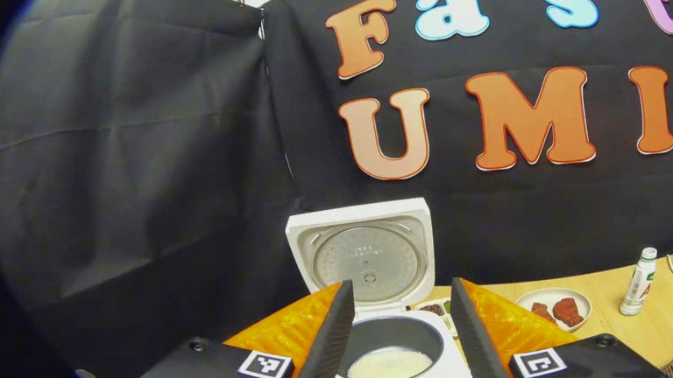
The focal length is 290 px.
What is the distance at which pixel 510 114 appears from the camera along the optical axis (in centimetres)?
64.9

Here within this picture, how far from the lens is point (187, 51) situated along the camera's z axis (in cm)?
80.8

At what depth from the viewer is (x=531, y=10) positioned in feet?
1.697

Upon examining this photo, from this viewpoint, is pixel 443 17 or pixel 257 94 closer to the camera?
pixel 443 17

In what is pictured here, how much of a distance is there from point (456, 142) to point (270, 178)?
28.38 inches

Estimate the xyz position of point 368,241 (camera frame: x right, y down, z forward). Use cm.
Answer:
(5.2, 10.2, 46.4)

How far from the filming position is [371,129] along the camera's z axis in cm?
97.3

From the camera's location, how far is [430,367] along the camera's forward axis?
324 mm

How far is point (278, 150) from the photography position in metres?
1.175

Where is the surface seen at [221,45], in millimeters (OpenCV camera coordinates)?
(-516, -644, 956)

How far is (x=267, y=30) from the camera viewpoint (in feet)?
3.814

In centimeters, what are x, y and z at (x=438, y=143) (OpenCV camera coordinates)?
(31.5, -16.3, 81.9)

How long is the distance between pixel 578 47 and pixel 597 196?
1.642ft

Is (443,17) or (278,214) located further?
(278,214)

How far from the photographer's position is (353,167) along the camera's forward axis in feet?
3.517

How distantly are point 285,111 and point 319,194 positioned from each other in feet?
1.444

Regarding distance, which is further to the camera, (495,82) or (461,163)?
(461,163)

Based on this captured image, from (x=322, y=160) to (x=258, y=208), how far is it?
1.133ft

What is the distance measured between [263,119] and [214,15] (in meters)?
0.604

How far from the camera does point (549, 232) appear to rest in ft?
2.130

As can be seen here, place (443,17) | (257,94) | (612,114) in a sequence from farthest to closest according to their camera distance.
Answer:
(257,94) → (443,17) → (612,114)

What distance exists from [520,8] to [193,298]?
55.88 inches

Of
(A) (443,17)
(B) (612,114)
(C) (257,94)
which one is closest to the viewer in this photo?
(B) (612,114)
